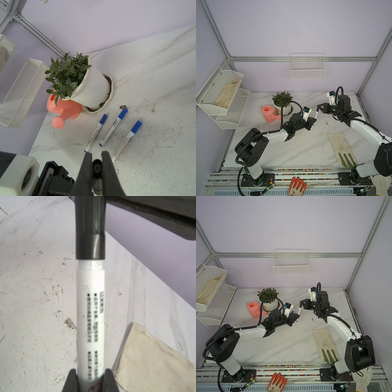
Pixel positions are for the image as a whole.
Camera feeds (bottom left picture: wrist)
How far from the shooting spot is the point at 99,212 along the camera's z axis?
6.7cm

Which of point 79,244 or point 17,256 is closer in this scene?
point 79,244

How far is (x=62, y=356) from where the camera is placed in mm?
263

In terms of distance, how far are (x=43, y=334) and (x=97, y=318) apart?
219 millimetres

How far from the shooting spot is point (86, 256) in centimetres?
6.8

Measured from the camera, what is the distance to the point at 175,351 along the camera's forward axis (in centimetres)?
36.4

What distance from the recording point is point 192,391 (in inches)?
12.72

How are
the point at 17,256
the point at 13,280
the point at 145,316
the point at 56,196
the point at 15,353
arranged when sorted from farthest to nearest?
the point at 56,196 → the point at 145,316 → the point at 17,256 → the point at 13,280 → the point at 15,353

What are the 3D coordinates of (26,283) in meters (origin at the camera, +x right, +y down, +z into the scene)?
(-0.130, -0.018, 0.307)

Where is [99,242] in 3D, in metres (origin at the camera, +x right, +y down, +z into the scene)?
(0.000, -0.020, 0.068)

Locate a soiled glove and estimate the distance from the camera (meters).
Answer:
[155,370], 0.320 meters

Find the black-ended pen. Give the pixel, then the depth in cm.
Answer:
(91, 317), 7.2 cm

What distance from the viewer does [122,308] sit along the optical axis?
1.260 feet

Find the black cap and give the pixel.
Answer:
(89,236)

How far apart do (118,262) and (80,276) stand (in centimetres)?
43.4

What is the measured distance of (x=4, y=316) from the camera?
256mm

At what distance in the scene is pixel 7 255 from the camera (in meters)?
0.32

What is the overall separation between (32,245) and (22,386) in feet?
0.86

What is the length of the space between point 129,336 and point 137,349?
25 millimetres

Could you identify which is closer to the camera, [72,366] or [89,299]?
[89,299]
